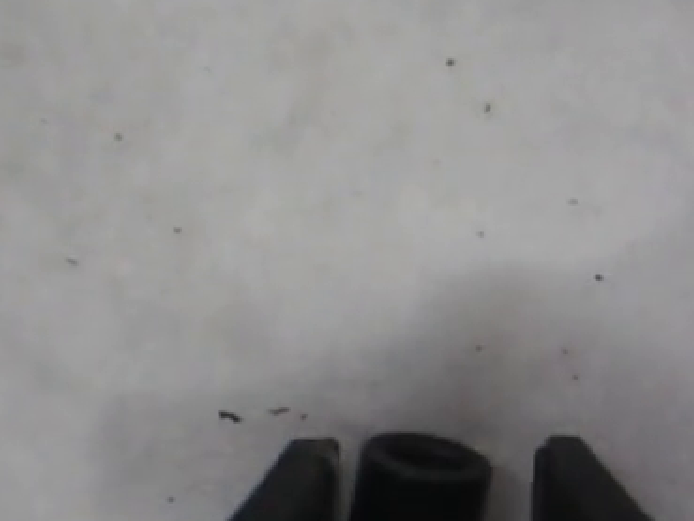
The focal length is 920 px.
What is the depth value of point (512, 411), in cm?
Approximately 12.5 cm.
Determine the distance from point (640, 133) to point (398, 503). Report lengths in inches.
Approximately 2.3 in.
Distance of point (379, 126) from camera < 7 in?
yes
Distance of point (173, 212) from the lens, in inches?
Roughly 5.0 in.
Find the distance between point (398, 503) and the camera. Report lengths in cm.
Maybe 11.1 cm.
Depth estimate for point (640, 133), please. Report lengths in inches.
It's about 4.8 in away.
